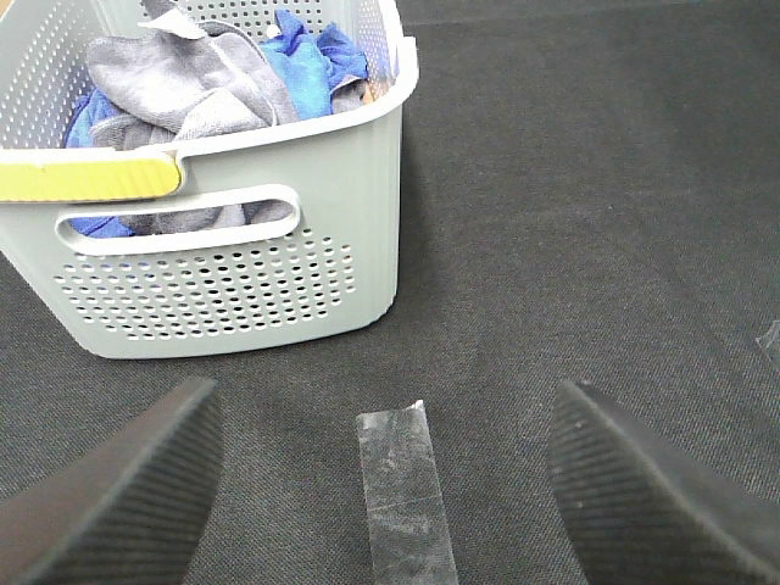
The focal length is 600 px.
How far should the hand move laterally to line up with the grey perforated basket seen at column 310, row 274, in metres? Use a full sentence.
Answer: Measured sideways from the fingers, the position of the grey perforated basket seen at column 310, row 274 is 0.04 m to the left.
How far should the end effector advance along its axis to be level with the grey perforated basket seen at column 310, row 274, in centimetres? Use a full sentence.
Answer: To be level with the grey perforated basket seen at column 310, row 274, the gripper must still advance 24 cm.
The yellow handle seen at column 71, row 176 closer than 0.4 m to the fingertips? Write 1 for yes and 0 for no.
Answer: 1
